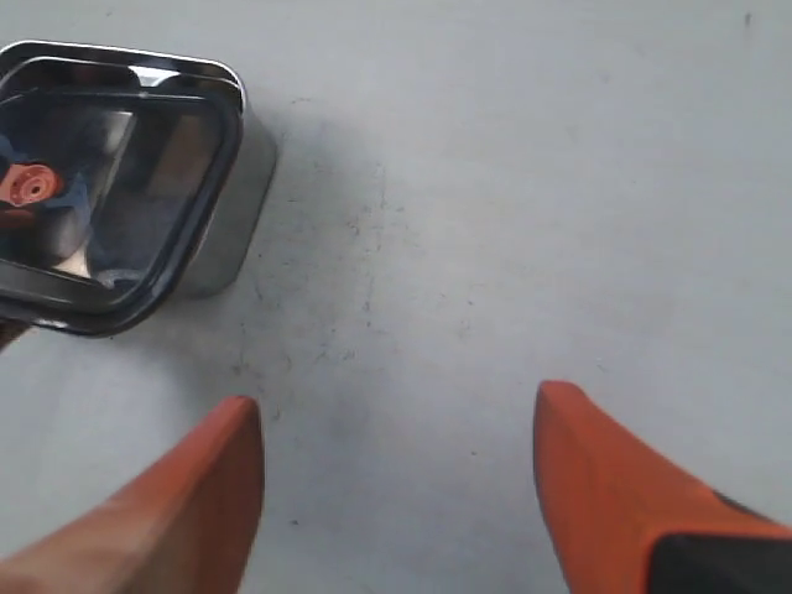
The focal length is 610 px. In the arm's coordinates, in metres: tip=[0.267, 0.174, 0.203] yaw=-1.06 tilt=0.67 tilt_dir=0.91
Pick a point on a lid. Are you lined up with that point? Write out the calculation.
Lid: at (114, 173)
Spot straight below the gripper: (507, 437)
Offset right in the picture ≈ -0.207 m
Offset up in the picture ≈ 0.140 m
Picture right, in the arm's axes = (cos(yaw), sin(yaw)) = (cos(-1.06), sin(-1.06)) = (0.489, -0.872)
Picture up, in the arm's axes = (-sin(yaw), cos(yaw)) = (0.872, 0.489)
Move = offset right × picture right + offset up × picture up = -0.207 × (0.489, -0.872) + 0.140 × (0.872, 0.489) = (0.021, 0.249) m
Goal = tip + move = (0.267, 0.174) + (0.021, 0.249) = (0.288, 0.423) m
Distance to move = √(0.021² + 0.249²) = 0.250 m
Lined up (within 0.02 m)? 0.250 ≥ 0.02, so no
